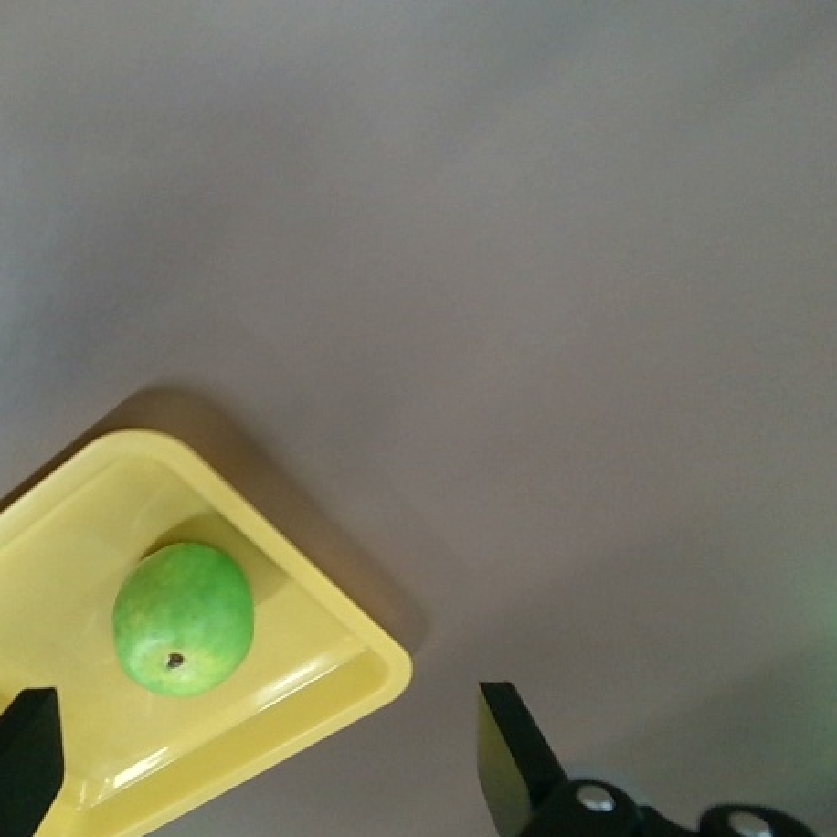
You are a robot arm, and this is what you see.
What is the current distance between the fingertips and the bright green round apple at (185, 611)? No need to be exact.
22 centimetres
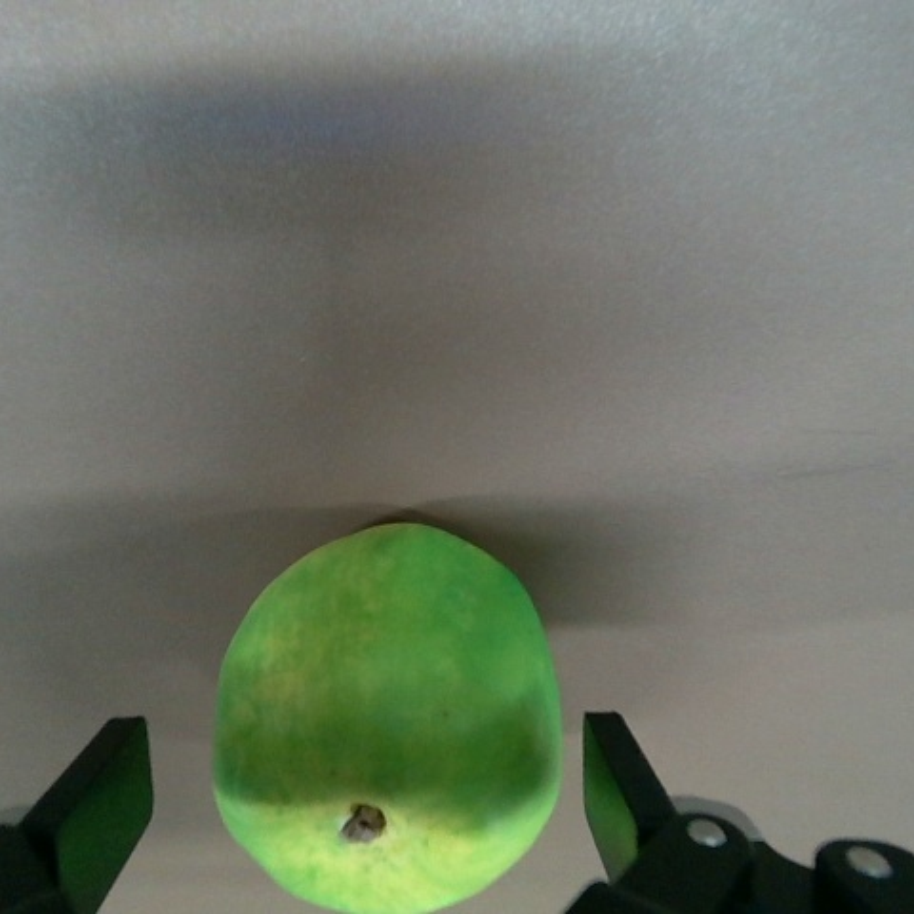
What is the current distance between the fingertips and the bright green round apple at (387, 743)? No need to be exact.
3 centimetres
